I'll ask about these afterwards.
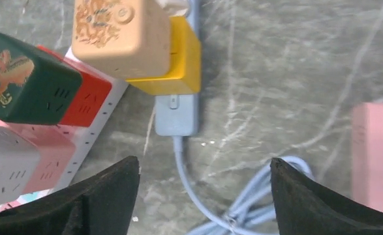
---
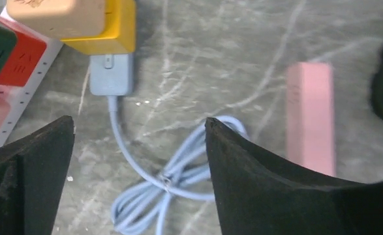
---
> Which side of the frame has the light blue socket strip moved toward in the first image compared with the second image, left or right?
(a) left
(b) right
(b)
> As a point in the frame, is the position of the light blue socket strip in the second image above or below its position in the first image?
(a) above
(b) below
(a)
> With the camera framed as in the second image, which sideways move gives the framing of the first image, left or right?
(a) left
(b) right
(a)
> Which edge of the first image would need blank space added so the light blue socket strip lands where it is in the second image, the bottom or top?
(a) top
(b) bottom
(b)
